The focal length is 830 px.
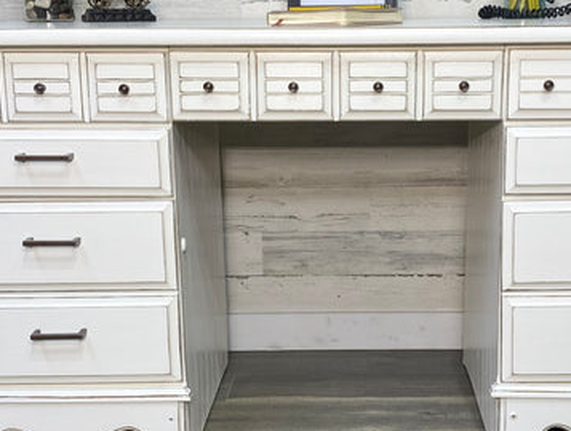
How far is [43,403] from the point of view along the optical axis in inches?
76.0

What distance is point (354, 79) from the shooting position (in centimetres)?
175

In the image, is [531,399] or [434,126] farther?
[434,126]

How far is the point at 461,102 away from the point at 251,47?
1.50 ft

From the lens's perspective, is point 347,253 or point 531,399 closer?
point 531,399

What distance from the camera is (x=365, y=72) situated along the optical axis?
1.75m

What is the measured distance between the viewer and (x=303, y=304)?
254 centimetres

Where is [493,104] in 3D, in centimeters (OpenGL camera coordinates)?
(44, 24, -173)

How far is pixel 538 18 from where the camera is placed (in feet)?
6.77

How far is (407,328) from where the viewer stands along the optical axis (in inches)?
99.6

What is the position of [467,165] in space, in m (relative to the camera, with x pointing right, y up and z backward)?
(0.52, 0.14, -2.36)

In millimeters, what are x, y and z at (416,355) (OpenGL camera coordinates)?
(397, -422, -2509)

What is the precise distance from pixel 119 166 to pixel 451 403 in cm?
108

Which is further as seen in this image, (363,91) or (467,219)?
(467,219)

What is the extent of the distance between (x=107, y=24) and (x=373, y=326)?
1181mm

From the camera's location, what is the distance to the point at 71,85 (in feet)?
5.86

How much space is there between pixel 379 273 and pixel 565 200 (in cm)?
84

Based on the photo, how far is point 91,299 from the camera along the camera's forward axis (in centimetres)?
188

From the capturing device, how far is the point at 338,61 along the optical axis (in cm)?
174

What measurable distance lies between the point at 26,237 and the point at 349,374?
3.33ft

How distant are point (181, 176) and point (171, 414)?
1.77ft
